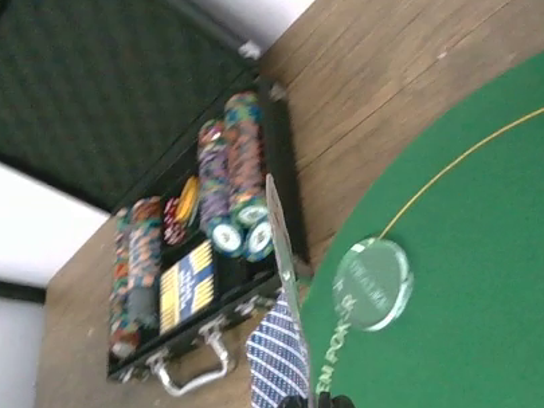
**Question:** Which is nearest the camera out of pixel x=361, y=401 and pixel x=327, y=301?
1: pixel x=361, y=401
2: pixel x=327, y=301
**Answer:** 1: pixel x=361, y=401

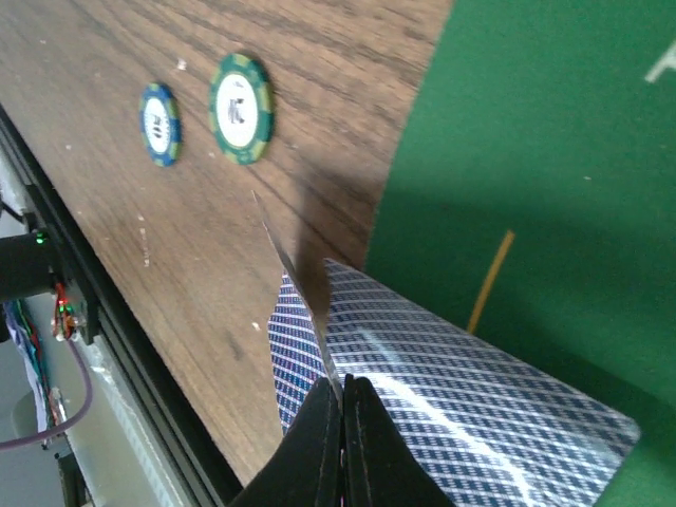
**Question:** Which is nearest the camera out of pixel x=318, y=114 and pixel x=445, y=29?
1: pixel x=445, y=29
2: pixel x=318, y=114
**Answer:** 1: pixel x=445, y=29

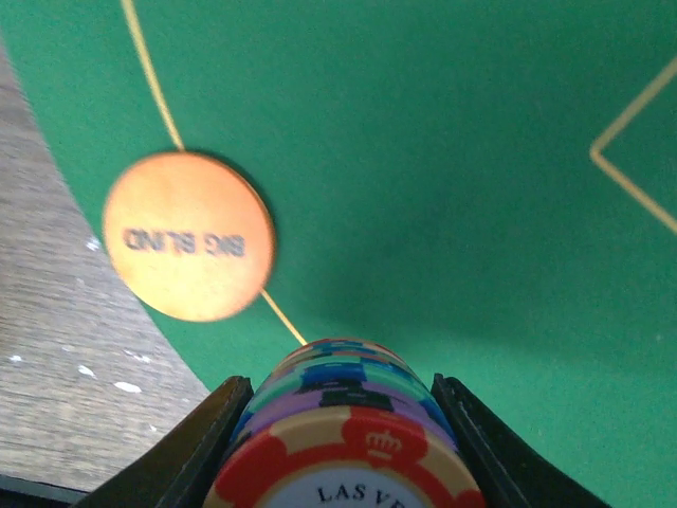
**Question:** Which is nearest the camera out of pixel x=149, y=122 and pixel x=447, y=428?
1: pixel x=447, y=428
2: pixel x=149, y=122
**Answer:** 1: pixel x=447, y=428

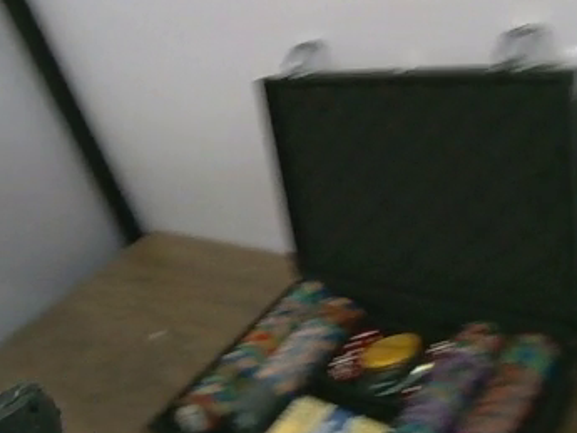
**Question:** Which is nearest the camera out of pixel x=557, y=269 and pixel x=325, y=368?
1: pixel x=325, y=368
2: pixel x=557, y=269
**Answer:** 2: pixel x=557, y=269

